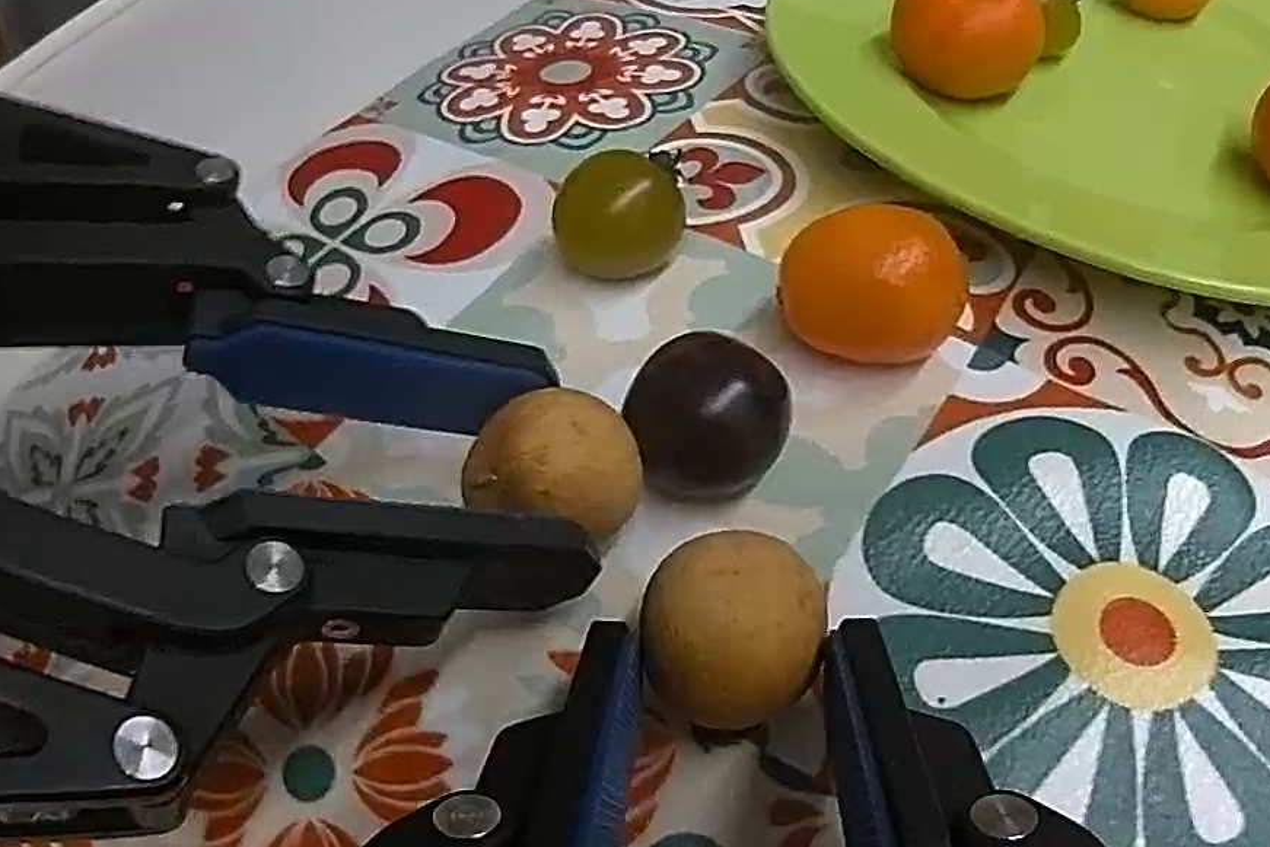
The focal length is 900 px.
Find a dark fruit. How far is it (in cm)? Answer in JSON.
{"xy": [706, 410], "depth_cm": 14.2}
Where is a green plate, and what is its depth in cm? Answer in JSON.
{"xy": [1120, 161], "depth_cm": 21.0}
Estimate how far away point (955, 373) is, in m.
0.17
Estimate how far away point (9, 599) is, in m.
0.07
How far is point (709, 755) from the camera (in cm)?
12.7
